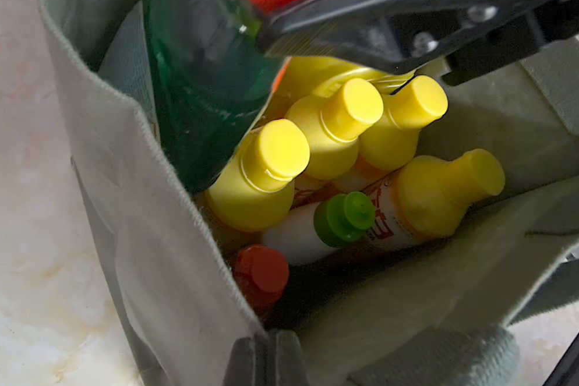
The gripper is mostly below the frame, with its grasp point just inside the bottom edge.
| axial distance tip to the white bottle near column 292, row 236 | 14.4 cm |
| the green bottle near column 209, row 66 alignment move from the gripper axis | left by 1.6 cm; up by 5.1 cm |
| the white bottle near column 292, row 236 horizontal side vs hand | right |
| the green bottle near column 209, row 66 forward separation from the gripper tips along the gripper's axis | 6.2 cm |
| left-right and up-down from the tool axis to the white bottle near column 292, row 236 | right by 2.3 cm; down by 8.4 cm |
